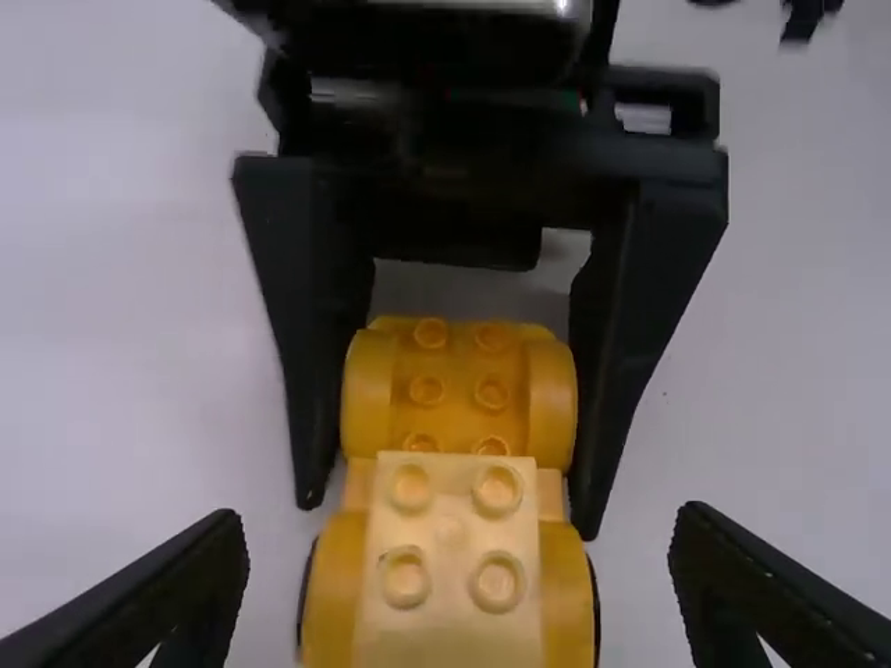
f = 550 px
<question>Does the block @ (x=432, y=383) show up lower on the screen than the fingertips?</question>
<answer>no</answer>
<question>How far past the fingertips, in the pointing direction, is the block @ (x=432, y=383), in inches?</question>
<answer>1.9 in</answer>
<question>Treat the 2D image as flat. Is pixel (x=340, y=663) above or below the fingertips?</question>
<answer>below</answer>
